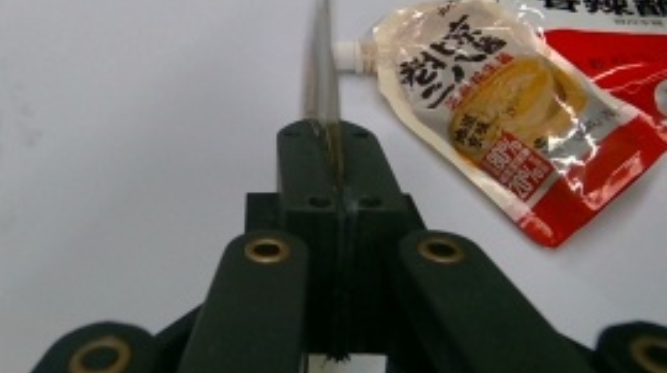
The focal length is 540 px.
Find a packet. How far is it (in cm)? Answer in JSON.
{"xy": [552, 144], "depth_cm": 26.1}
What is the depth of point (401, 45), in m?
0.323
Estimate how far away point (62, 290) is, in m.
0.267
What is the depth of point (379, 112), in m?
0.311
